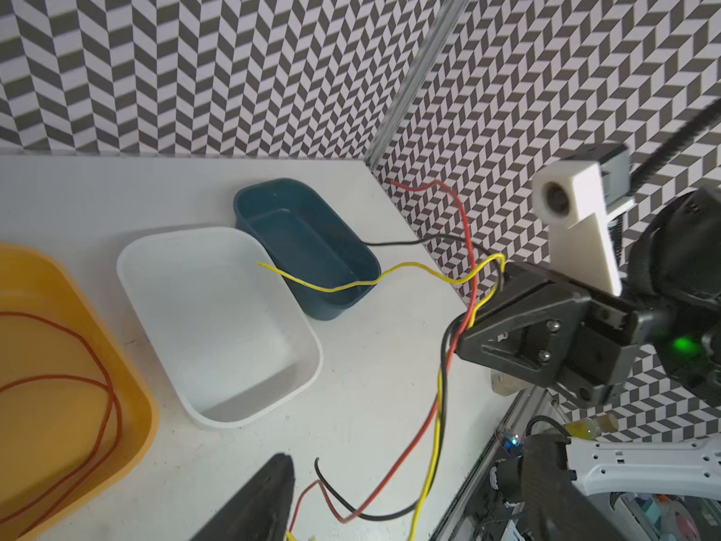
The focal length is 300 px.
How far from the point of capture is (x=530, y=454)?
1.343 feet

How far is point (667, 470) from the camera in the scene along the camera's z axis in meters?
0.308

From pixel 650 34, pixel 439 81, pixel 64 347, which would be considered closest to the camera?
pixel 64 347

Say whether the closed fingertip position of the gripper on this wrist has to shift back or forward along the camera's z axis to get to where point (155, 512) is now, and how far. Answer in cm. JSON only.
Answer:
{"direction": "forward", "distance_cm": 23.4}

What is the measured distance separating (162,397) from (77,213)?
271mm

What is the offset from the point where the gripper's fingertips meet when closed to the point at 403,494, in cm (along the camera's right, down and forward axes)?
(5.3, 25.8, 33.8)

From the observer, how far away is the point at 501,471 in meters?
0.467

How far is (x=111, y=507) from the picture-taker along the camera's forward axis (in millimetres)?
313

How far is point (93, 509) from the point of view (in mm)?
308

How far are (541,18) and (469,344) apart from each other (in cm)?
70.3

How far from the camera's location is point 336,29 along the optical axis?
612 mm

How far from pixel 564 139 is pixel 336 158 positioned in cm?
56.1

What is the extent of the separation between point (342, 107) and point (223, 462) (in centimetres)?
70.8

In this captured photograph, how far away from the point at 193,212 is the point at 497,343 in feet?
1.782

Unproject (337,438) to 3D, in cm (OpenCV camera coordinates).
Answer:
(-3.2, 23.7, 44.1)

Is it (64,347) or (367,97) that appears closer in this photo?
(64,347)

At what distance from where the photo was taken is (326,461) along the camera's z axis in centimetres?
41.5

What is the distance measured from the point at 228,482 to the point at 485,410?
19.04 inches

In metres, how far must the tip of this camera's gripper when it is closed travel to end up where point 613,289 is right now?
0.172

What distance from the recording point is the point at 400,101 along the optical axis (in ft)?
2.698

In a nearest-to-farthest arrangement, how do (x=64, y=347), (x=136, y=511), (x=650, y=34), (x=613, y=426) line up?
1. (x=136, y=511)
2. (x=64, y=347)
3. (x=650, y=34)
4. (x=613, y=426)

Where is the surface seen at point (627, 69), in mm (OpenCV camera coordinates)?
(469, -332, 497)

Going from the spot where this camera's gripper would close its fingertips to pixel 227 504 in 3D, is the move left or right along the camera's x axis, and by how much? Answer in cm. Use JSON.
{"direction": "left", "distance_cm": 4.2}

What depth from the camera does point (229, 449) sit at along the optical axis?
1.250 feet

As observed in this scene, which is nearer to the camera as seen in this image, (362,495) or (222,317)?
(362,495)

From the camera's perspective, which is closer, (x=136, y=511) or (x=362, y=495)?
(x=136, y=511)

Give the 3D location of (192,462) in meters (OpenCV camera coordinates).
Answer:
(-0.190, 0.208, 0.360)
